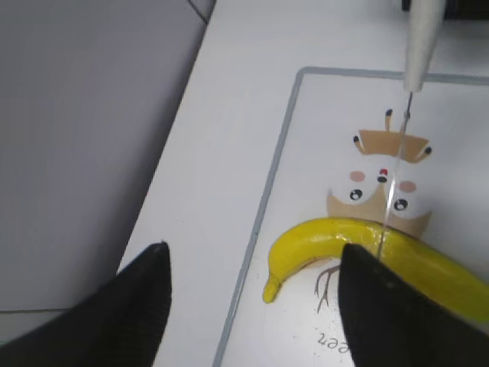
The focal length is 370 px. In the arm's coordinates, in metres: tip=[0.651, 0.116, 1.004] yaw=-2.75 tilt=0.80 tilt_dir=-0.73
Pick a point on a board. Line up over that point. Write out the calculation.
Board: at (321, 138)
Going straight down, the gripper lands at: (361, 297)
Offset right in the picture ≈ -0.023 m
Offset up in the picture ≈ 0.148 m
Picture right, in the arm's axes = (cos(yaw), sin(yaw)) = (cos(-2.75), sin(-2.75)) = (-0.924, -0.382)
Picture up, in the arm's axes = (-sin(yaw), cos(yaw)) = (0.382, -0.924)
Move = offset right · picture right + offset up · picture up = -0.023 · (-0.924, -0.382) + 0.148 · (0.382, -0.924) = (0.078, -0.128) m
Target = tip + move = (0.651, 0.116) + (0.078, -0.128) = (0.729, -0.012) m
Distance to move = √(0.078² + (-0.128)²) = 0.150 m
Lined up before the move (within 0.02 m)? 0.150 ≥ 0.02, so no
